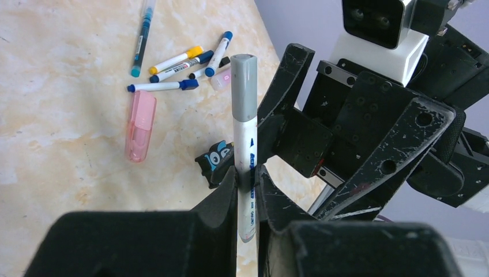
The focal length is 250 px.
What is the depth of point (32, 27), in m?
0.235
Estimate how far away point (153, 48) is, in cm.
33.9
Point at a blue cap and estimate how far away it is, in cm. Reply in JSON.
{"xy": [188, 84], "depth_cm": 35.2}
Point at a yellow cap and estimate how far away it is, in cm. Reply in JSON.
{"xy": [194, 52], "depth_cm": 38.3}
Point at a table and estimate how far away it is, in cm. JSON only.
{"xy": [63, 75], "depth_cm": 24.4}
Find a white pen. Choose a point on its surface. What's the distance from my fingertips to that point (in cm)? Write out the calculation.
Where the fingertips would meet: pixel (248, 171), depth ≈ 14.9 cm
White pen: pixel (244, 144), depth ≈ 13.0 cm
Ahead = object depth − fingertip depth = 13.0 − 14.9 = -1.9 cm
Right of the fingertips ≈ -0.2 cm
Down from the fingertips ≈ -1.6 cm
Total distance = √(ahead² + right² + down²) = √((-1.9)² + (-0.2)² + (-1.6)²) = 2.5 cm
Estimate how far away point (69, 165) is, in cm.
22.6
